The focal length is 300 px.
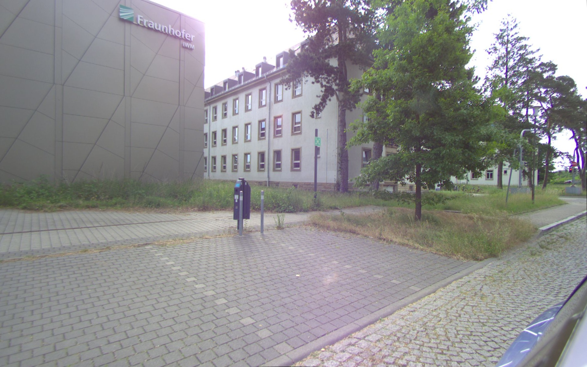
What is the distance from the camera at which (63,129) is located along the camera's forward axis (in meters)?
13.6

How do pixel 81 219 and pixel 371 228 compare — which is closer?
pixel 371 228

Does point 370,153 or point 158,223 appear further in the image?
point 370,153

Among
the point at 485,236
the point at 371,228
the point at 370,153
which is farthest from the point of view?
the point at 370,153

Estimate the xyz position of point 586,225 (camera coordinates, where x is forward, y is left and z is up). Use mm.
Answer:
(10786, -10569, -1548)

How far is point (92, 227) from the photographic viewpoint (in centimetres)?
788

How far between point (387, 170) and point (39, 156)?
47.0 feet

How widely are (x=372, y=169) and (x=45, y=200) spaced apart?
11.3 meters

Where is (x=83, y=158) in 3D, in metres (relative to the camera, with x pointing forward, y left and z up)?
(14.09, 9.57, 0.98)

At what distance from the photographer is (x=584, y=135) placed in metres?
39.0

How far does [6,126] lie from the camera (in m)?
12.4

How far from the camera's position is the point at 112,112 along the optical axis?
584 inches

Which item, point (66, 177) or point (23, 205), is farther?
point (66, 177)

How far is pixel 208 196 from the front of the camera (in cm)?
1315

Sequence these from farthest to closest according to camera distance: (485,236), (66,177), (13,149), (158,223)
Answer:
(66,177) > (13,149) > (158,223) > (485,236)

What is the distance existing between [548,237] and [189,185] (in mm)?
13218

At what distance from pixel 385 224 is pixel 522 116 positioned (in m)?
43.0

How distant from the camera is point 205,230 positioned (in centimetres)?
805

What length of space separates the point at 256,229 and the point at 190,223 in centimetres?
211

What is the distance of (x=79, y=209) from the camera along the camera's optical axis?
1073 centimetres

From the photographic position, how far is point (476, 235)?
23.1ft

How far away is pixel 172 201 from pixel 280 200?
4.41 m

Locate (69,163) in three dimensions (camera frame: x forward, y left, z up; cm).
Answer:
(1375, 998, 72)
